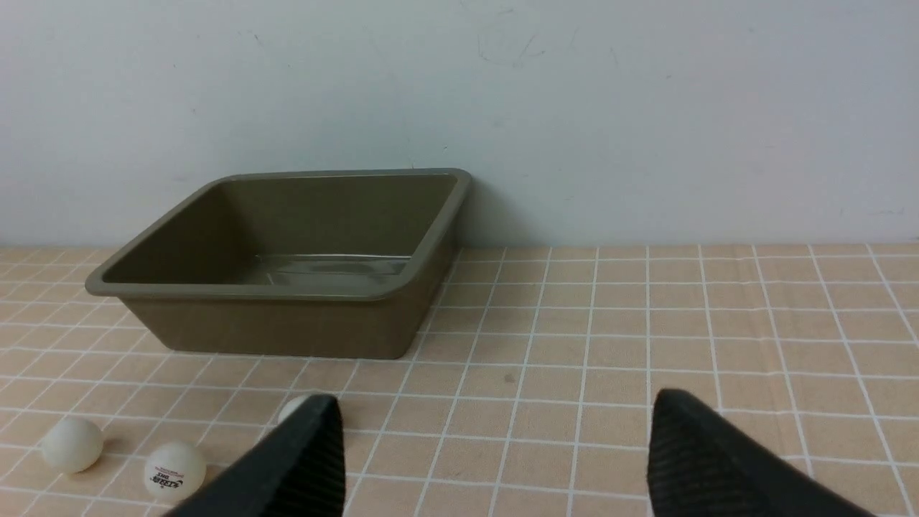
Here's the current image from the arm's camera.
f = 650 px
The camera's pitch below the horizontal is 30°.
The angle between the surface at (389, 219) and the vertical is 7°.
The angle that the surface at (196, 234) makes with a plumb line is 11°.
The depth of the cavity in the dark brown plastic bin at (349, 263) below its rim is 9.1 cm.
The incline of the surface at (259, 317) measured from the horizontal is 75°.
